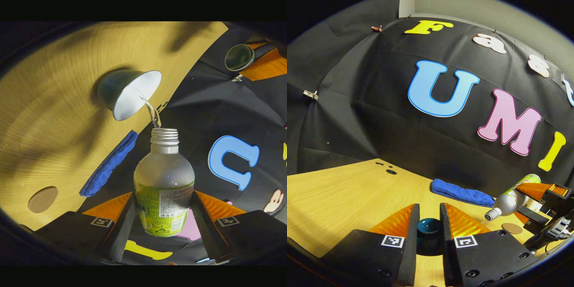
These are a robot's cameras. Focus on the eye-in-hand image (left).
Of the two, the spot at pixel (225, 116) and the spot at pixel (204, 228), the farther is the spot at pixel (225, 116).
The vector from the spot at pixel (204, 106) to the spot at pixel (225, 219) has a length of 64.5 cm.
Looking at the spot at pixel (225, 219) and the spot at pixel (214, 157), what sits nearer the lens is the spot at pixel (225, 219).
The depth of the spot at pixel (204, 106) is 56.3 cm.
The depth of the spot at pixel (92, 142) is 23.5 cm.
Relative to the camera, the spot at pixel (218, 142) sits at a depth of 52.0 cm.
